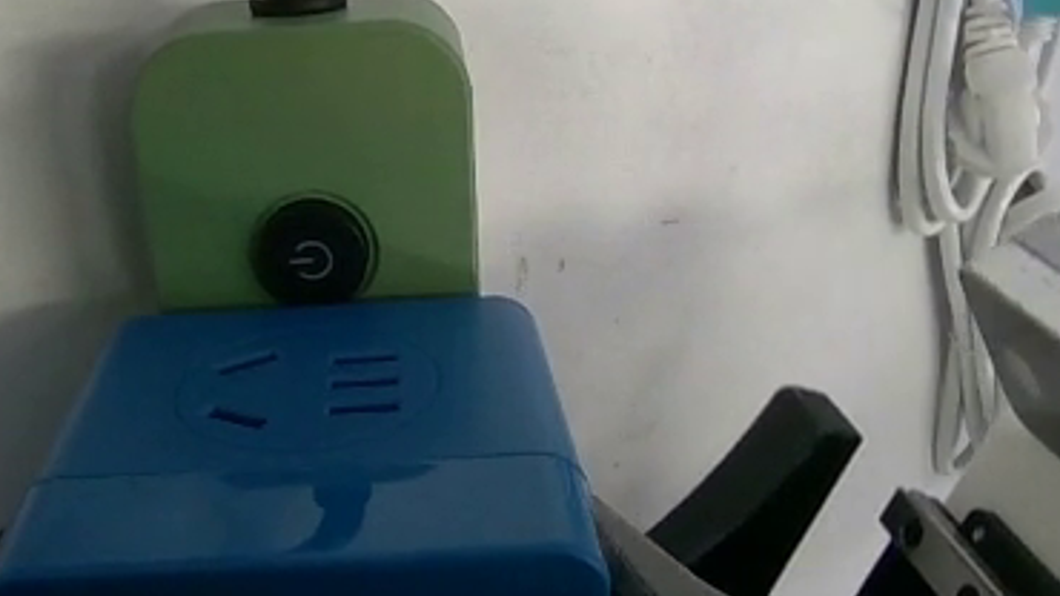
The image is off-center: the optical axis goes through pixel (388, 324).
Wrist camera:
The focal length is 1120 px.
Query: With the camera at the origin and axes x forward, y right, z down, what are the coordinates of the green socket strip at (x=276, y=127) in m?
Result: (0.147, -0.015, -0.026)
